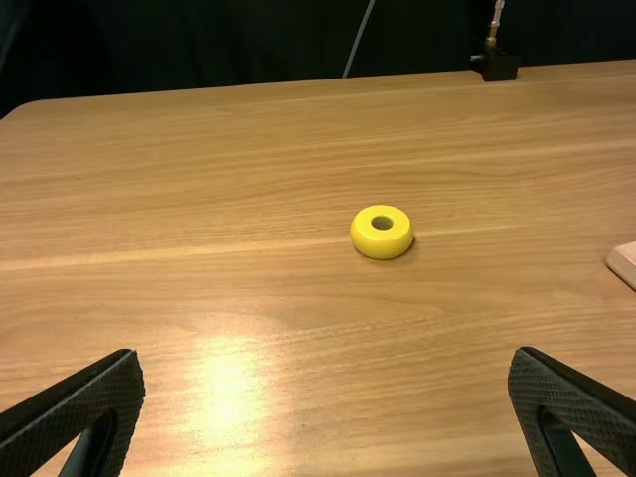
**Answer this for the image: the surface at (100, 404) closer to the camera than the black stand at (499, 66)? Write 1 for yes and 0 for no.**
1

